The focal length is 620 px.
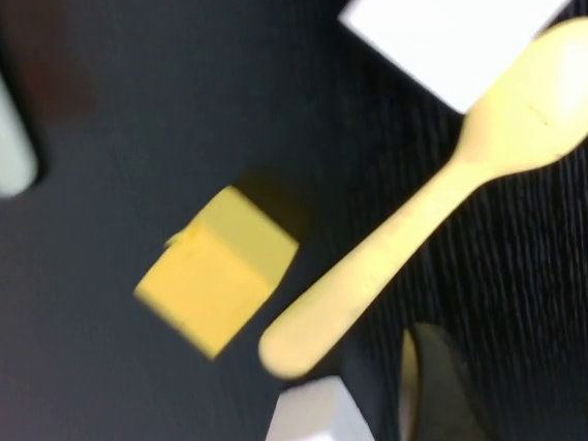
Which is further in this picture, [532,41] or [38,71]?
[38,71]

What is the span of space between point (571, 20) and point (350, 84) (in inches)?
2.69

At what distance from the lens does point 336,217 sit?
0.744 feet

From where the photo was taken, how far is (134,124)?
23.3 centimetres

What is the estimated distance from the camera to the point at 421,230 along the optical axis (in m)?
0.213

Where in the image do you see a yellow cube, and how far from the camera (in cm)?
(217, 268), 21.7 cm

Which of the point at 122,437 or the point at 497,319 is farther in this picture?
the point at 122,437

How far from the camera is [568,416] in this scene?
0.232 metres

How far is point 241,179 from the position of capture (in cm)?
23.0

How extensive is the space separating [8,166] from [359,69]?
0.455 ft

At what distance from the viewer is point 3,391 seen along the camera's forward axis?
0.952 feet

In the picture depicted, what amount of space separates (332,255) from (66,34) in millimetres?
127

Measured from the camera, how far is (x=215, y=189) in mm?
234

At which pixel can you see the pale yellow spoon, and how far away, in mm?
[436,190], 209 mm

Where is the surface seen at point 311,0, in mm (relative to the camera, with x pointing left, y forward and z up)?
(-6, 205, 72)

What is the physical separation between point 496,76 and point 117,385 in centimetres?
20.0

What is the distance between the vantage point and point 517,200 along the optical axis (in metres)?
0.211

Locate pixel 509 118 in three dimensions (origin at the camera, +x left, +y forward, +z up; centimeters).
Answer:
(-6.6, 19.3, 3.1)

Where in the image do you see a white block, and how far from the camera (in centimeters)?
[467,19], 17.8 centimeters
